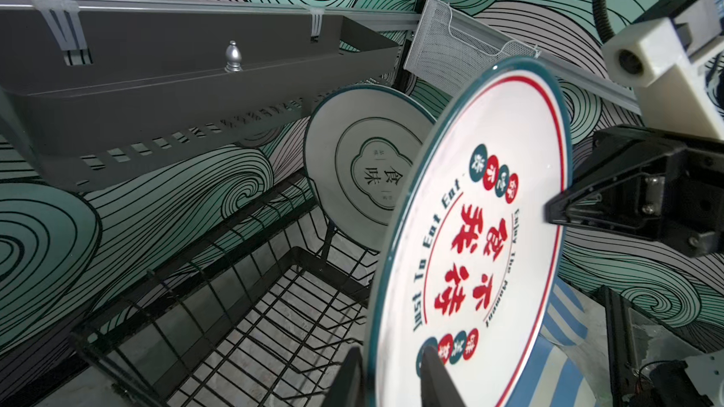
Operator: Is the plate @ x=370, y=126 left or right of the robot hand? Answer in a sentence.
Robot: For the plate @ x=370, y=126, it's left.
Operator: Is the plate @ x=370, y=126 still farther away than 6 inches along the line the tool tip is pointing?
Robot: yes
